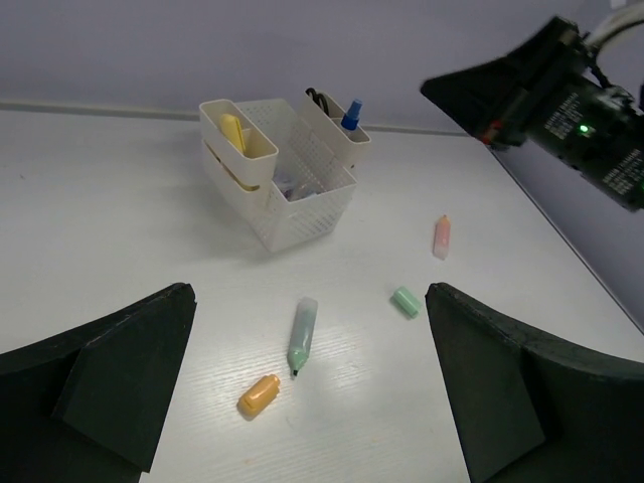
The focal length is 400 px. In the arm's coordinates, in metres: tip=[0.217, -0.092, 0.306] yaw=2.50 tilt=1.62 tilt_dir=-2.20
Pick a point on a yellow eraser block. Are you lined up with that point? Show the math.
Yellow eraser block: at (228, 123)
Going straight down, the gripper lands at: (220, 469)
Offset right in the picture ≈ -0.060 m, after correcting for the viewing angle (in raw pixels, the point is right of the landing spot)
Offset up in the picture ≈ 0.303 m
Picture right, in the arm's axes = (cos(yaw), sin(yaw)) = (cos(2.50), sin(2.50)) = (-0.801, 0.598)
Picture up, in the arm's axes = (-sin(yaw), cos(yaw)) = (-0.598, -0.801)
Move = offset right × picture right + offset up × picture up = -0.060 × (-0.801, 0.598) + 0.303 × (-0.598, -0.801) = (-0.133, -0.279) m
Target = tip + move = (0.217, -0.092) + (-0.133, -0.279) = (0.084, -0.371) m
Length of the move = √((-0.133)² + (-0.279)²) = 0.309 m
Lined up (within 0.02 m)? 0.309 ≥ 0.02, so no
